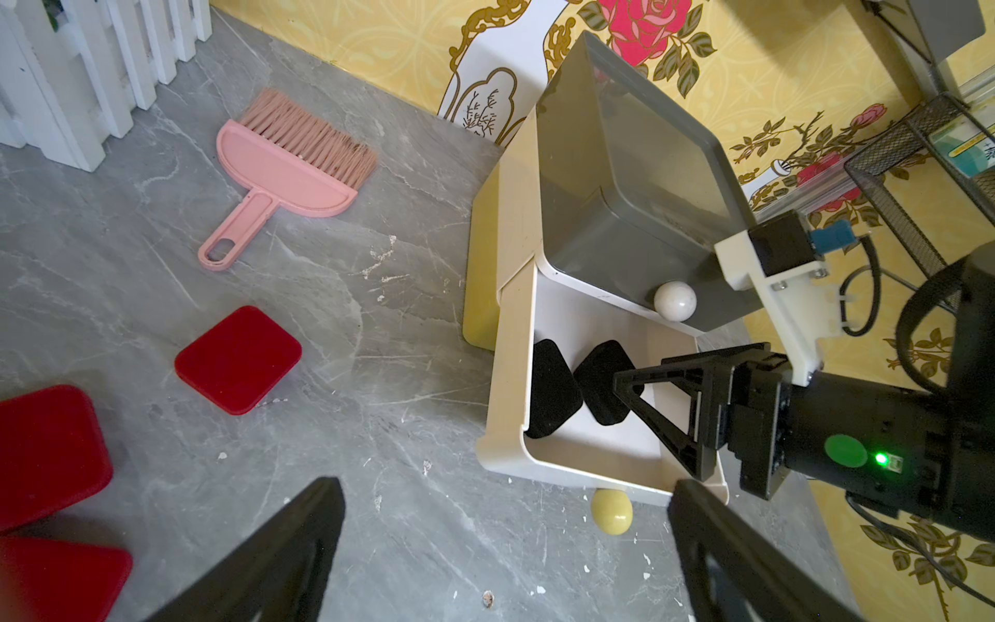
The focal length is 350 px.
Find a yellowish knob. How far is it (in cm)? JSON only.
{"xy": [609, 504], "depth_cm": 23.9}
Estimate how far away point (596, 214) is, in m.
0.22
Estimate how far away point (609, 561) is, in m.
0.34
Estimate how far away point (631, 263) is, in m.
0.25
